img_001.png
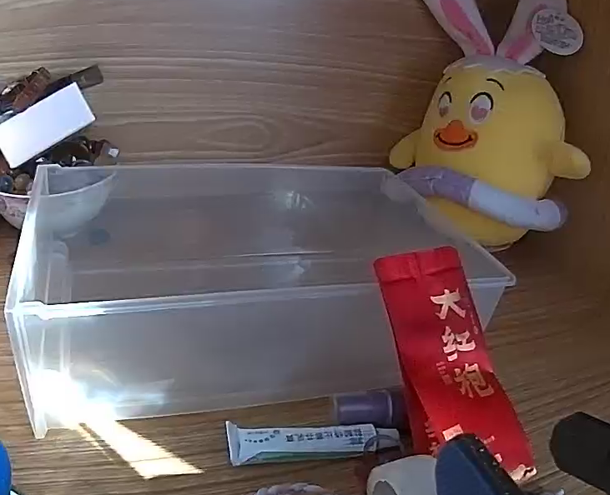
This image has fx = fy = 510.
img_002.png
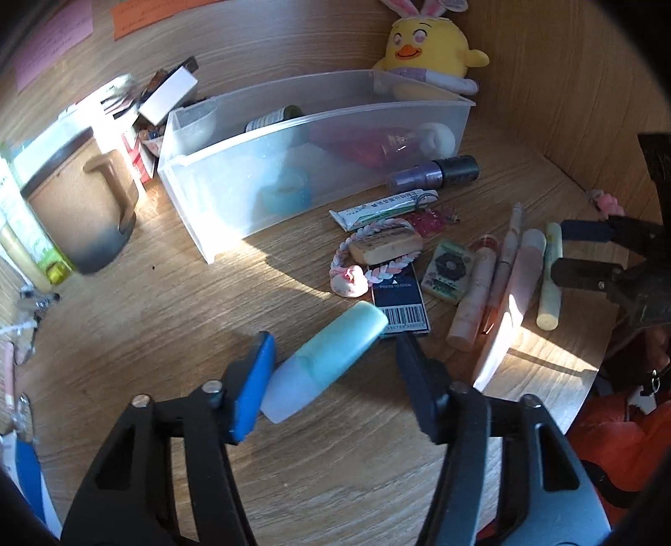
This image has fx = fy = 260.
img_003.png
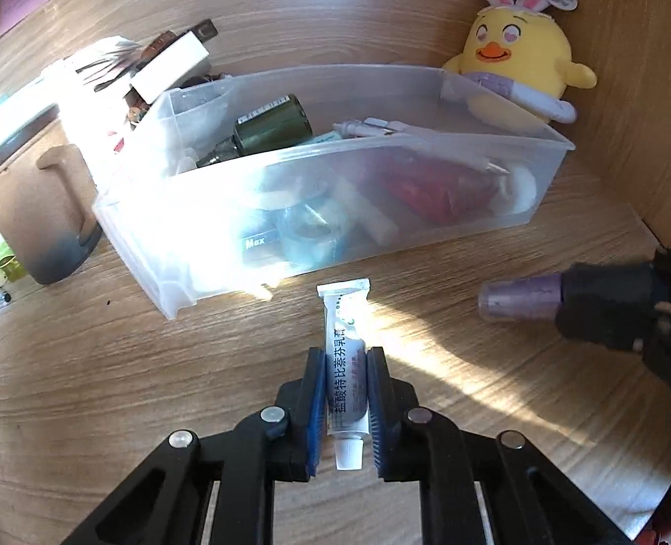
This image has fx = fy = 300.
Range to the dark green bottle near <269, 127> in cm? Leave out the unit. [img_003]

20.1

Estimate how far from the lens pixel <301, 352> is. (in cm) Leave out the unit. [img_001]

24.4

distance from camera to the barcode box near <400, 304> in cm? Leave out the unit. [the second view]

13.2

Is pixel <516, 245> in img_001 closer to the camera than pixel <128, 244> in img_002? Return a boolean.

False

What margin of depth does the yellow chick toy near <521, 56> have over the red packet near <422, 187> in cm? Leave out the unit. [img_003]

8.2

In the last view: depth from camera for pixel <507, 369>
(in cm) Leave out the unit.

12.5

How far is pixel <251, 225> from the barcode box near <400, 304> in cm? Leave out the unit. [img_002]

11.0

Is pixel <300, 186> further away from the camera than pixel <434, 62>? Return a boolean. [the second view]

False

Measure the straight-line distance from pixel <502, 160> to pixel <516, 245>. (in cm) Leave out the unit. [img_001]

13.0

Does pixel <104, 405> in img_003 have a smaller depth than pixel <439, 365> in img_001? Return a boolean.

True

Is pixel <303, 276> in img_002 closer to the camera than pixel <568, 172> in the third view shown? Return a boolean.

True

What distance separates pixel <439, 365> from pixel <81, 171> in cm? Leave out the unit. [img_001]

24.6

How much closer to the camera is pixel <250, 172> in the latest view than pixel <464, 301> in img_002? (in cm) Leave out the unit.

2.2

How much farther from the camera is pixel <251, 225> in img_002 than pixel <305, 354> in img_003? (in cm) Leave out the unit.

3.5

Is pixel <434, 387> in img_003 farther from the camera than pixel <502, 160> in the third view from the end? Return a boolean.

False

